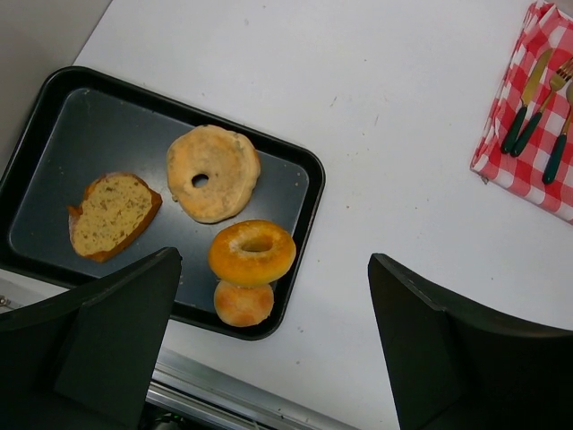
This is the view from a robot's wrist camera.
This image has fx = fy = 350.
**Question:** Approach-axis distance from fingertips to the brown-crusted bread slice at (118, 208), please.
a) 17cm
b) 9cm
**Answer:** a)

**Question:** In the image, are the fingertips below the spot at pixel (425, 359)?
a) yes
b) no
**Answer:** b)

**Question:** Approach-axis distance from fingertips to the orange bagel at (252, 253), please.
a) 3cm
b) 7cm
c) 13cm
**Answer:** c)

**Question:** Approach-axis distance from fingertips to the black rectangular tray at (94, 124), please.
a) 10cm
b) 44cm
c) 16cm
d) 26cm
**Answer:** d)

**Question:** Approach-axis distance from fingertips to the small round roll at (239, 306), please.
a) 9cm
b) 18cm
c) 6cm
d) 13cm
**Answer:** a)

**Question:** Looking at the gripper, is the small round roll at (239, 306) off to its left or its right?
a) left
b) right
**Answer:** a)

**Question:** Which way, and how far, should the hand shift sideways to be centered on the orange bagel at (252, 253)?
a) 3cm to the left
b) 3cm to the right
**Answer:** a)

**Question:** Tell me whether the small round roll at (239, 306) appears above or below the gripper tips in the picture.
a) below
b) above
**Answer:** a)

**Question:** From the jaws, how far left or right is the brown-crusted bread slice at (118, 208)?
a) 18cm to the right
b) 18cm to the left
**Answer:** b)

